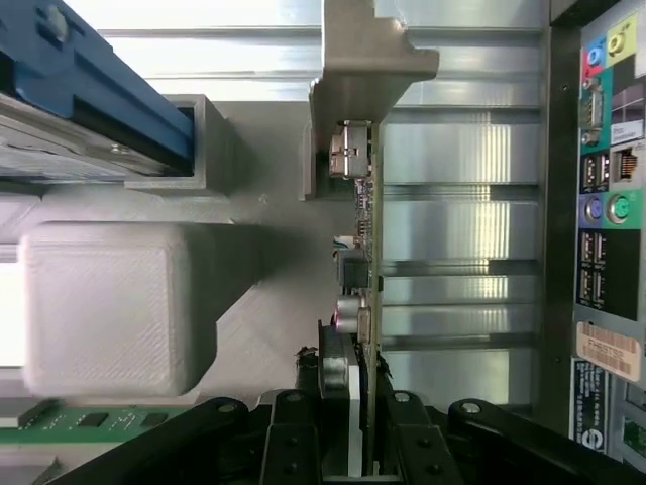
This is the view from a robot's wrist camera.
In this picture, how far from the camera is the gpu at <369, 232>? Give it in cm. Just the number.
12.1

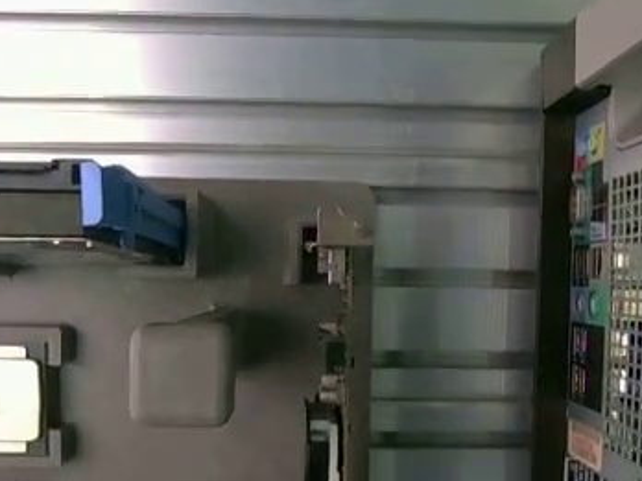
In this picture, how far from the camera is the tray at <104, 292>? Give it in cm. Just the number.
34.2

